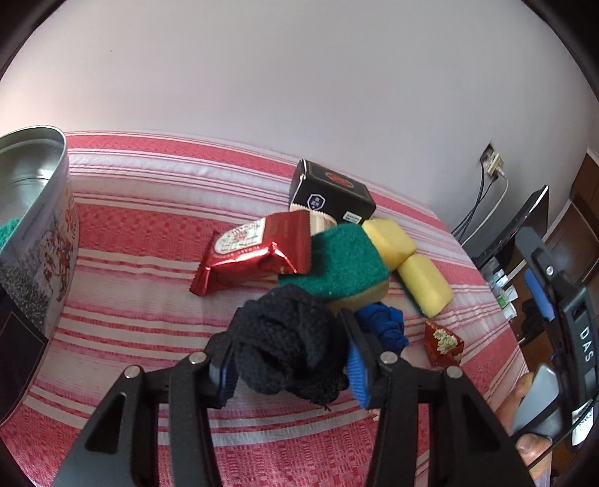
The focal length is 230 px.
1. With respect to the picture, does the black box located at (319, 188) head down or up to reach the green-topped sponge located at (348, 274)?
down
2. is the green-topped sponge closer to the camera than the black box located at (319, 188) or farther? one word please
closer
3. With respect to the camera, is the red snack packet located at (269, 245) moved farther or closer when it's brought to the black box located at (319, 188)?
farther
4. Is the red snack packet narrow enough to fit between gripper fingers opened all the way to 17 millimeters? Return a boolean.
false
